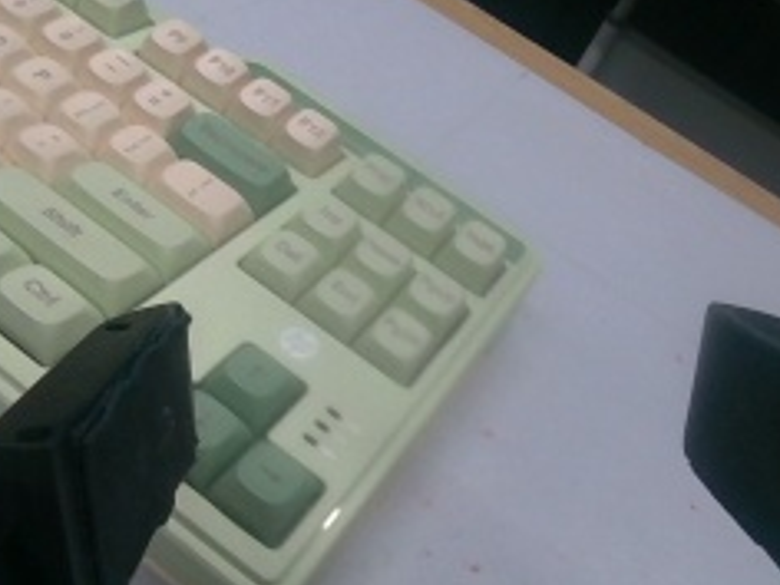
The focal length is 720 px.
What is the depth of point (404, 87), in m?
0.354
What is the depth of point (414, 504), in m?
0.198
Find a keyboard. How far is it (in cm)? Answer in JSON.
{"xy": [14, 160], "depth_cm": 19.2}
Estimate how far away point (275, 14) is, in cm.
35.6
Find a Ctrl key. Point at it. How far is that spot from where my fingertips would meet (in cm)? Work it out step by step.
Where the fingertips would meet: pixel (442, 369), depth ≈ 11.2 cm
Ctrl key: pixel (34, 305), depth ≈ 16.2 cm
Forward = object depth - fingertip depth = 16.2 - 11.2 = 5.0 cm
Right of the fingertips ≈ -8.8 cm
Down from the fingertips ≈ -1.1 cm
Straight-line distance = sqrt(forward^2 + right^2 + down^2) = sqrt(5.0^2 + (-8.8)^2 + (-1.1)^2) = 10.2 cm
